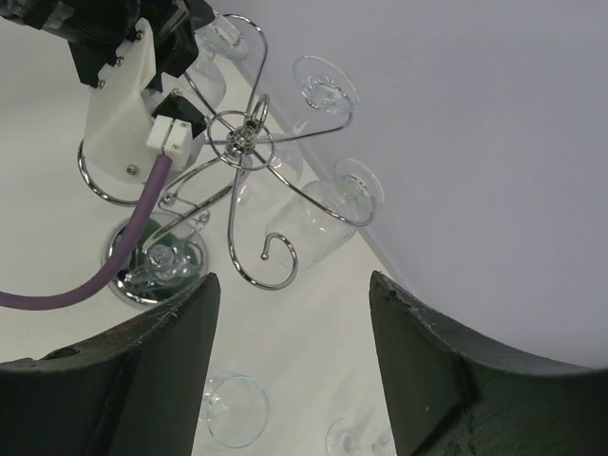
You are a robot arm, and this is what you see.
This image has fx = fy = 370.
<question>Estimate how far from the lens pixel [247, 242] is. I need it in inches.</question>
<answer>25.1 inches, roughly.</answer>
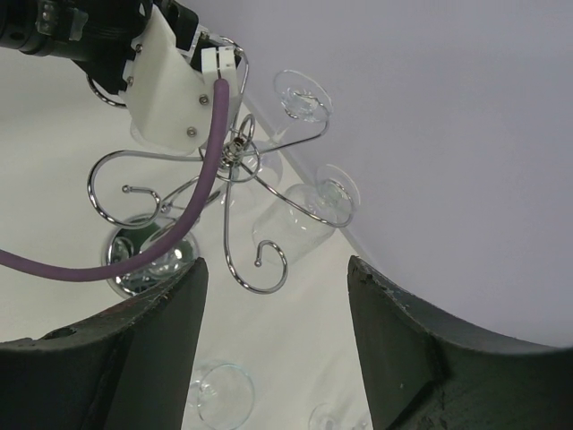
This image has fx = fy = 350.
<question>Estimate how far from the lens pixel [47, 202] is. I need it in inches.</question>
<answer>20.2 inches, roughly.</answer>
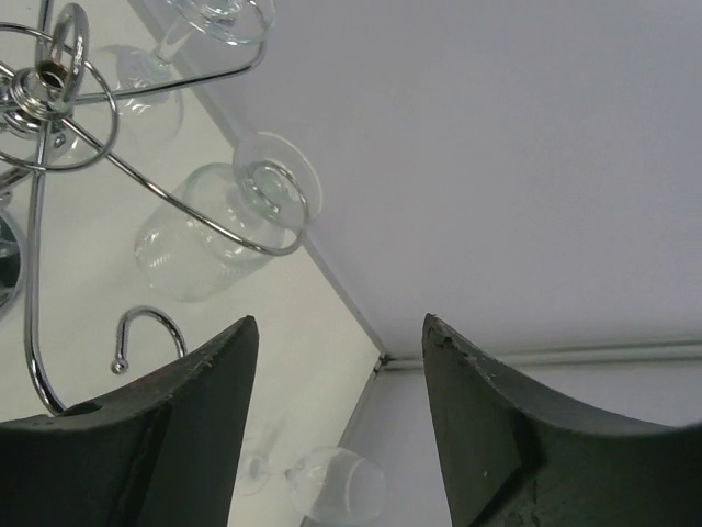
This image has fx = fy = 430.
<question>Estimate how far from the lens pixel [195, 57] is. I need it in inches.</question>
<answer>23.5 inches, roughly.</answer>
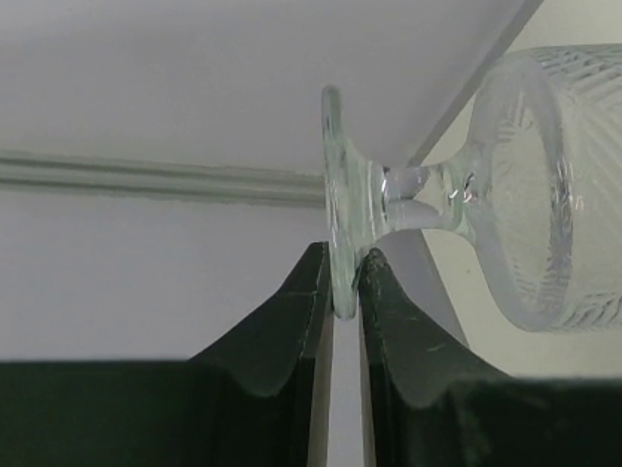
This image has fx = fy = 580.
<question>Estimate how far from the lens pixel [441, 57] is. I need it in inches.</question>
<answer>24.7 inches, roughly.</answer>
